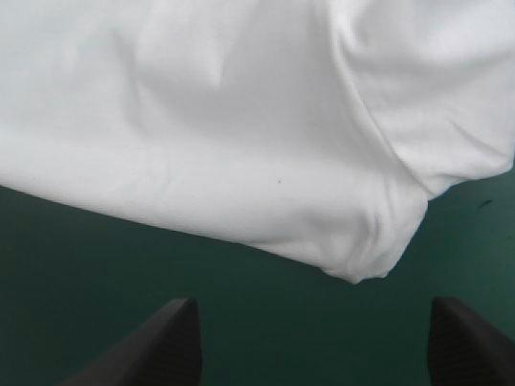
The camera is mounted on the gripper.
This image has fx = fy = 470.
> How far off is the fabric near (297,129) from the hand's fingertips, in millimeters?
Around 98 mm, I'd say.
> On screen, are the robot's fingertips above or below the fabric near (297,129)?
The robot's fingertips appear below the fabric near (297,129) in the photo.
